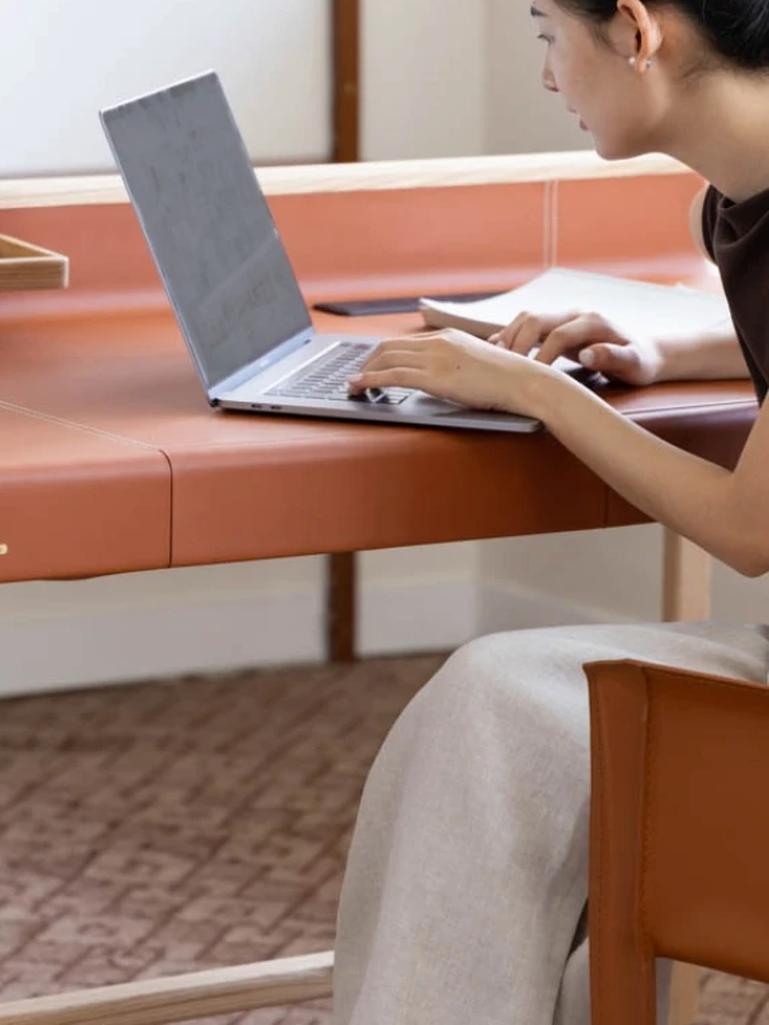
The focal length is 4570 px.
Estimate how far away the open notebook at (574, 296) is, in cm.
379.0
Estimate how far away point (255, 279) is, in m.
3.540
